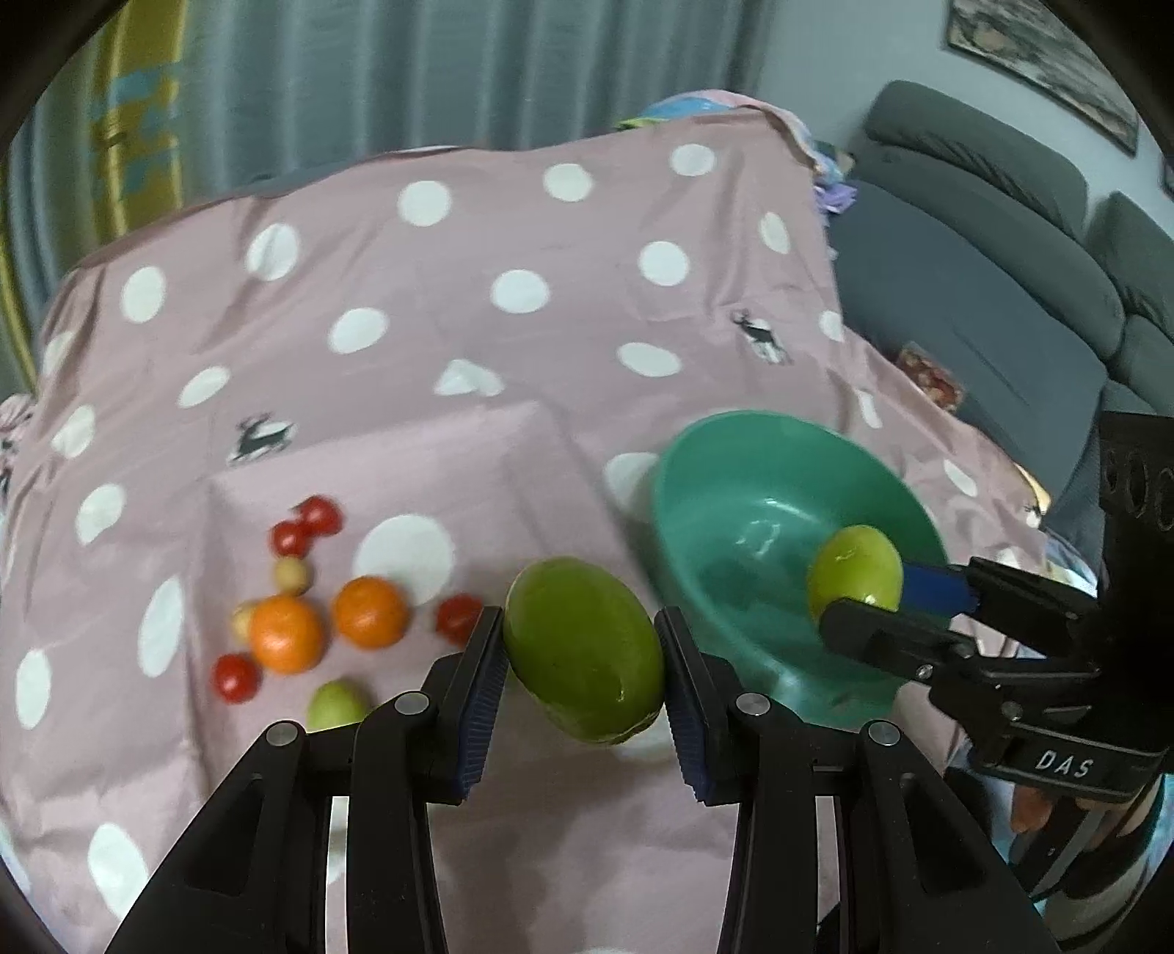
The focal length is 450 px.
(1) With the camera at the origin and axes x right, y down, z forward, what are the coordinates of the green lime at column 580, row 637 in cm?
Solution: (0.0, 2.8, 9.1)
